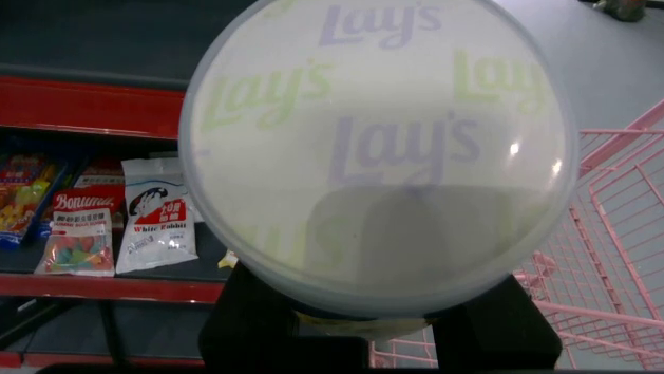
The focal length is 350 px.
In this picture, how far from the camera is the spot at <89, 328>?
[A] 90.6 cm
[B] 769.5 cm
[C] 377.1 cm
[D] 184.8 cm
[A] 90.6 cm

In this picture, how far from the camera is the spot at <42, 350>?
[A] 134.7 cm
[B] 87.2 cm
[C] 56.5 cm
[B] 87.2 cm

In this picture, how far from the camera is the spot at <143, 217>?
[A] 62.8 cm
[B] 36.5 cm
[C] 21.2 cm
[A] 62.8 cm

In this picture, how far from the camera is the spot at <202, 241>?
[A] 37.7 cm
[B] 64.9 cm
[B] 64.9 cm

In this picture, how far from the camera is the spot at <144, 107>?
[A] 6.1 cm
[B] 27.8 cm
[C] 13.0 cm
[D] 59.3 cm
[B] 27.8 cm

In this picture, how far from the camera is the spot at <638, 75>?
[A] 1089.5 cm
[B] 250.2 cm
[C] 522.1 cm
[B] 250.2 cm

